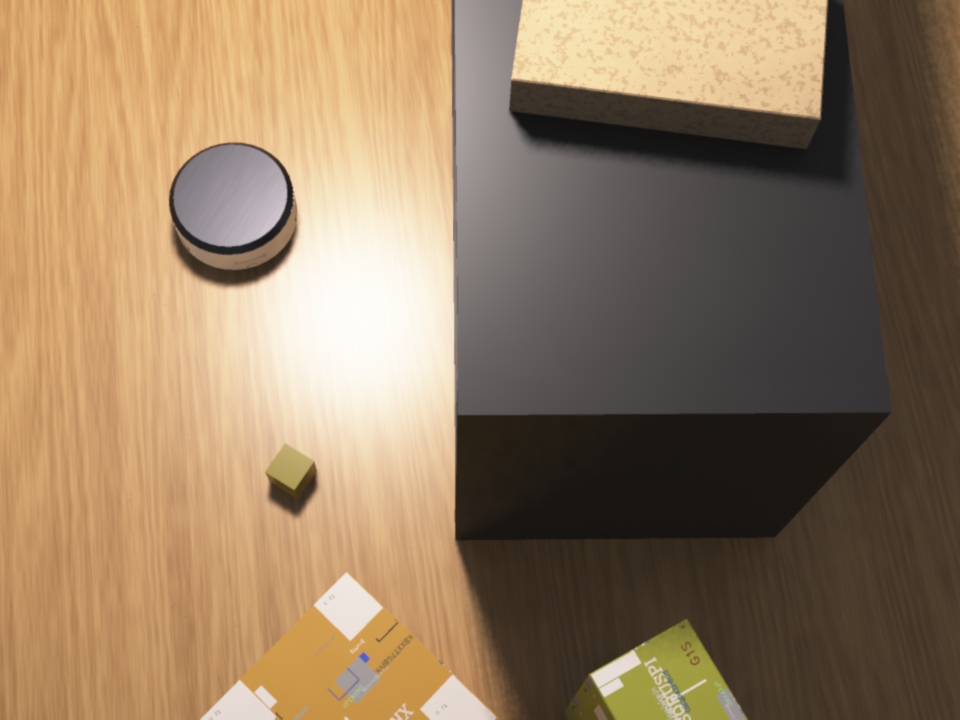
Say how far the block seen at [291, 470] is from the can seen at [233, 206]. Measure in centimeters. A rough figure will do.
19 cm

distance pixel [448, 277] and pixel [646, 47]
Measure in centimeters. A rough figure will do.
31 cm

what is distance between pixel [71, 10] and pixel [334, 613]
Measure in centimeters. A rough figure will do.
50 cm

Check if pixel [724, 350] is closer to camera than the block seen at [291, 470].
yes

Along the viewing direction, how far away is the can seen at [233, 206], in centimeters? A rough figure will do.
99 cm

